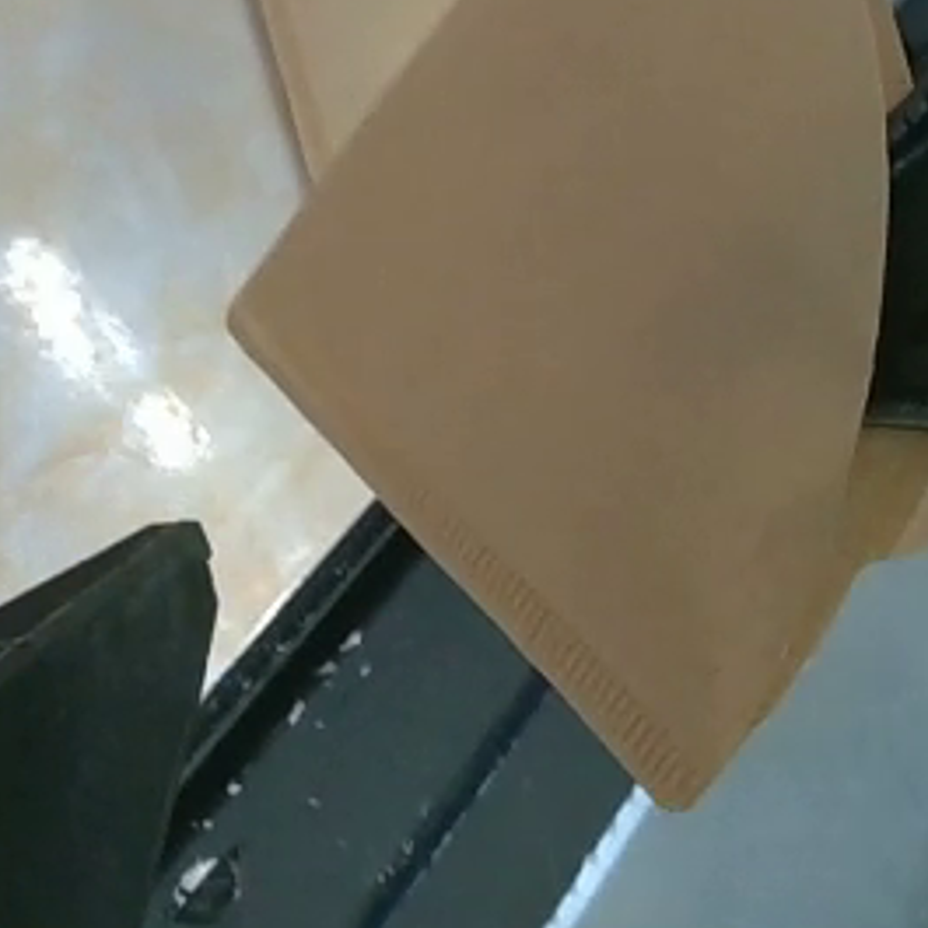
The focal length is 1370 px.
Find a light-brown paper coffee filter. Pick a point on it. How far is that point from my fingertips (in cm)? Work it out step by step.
Where the fingertips would meet: pixel (597, 571), depth ~ 14.9 cm
Light-brown paper coffee filter: pixel (565, 302), depth ~ 17.6 cm
Forward = object depth - fingertip depth = 17.6 - 14.9 = 2.7 cm
Right of the fingertips ~ -0.4 cm
Down from the fingertips ~ -3.1 cm
Distance = sqrt(forward**2 + right**2 + down**2) = sqrt(2.7**2 + (-0.4)**2 + (-3.1)**2) = 4.1 cm
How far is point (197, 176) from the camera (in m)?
0.306
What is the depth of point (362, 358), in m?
0.186
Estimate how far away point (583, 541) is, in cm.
17.2
